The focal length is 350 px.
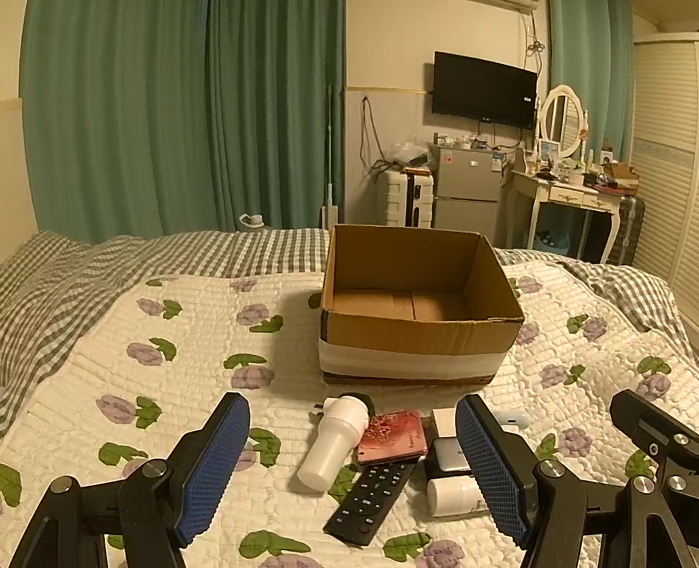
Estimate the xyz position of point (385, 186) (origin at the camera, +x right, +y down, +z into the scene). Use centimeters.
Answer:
(20.4, -55.6, 192.2)

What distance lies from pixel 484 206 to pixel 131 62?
2036 millimetres

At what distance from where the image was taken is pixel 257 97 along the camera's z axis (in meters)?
2.063

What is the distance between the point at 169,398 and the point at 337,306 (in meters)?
0.264

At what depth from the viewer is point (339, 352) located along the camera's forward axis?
0.355m

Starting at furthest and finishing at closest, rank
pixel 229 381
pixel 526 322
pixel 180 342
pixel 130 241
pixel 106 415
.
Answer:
1. pixel 130 241
2. pixel 526 322
3. pixel 180 342
4. pixel 229 381
5. pixel 106 415

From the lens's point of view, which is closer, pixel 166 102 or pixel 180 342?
pixel 180 342

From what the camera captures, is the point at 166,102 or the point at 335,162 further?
the point at 335,162

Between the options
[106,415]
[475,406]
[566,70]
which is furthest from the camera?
[566,70]

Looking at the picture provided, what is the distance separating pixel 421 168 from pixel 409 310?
1.577 m

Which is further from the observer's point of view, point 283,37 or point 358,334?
point 283,37

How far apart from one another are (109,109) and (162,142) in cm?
45.9

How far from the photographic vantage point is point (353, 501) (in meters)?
0.252

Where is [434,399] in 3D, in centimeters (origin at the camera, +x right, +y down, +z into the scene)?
(10.0, 13.4, 38.3)

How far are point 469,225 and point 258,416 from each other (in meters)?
1.914

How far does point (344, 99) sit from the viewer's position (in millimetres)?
2054

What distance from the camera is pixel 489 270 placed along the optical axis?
0.447 metres

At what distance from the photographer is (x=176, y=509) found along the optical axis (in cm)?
6.3

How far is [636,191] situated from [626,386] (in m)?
2.313

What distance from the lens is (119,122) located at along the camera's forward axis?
3.679ft

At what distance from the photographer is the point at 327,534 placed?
22.6 centimetres

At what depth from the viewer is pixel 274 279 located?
1.778 feet

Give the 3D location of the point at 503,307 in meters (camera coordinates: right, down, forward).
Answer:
(0.188, 0.027, 0.397)
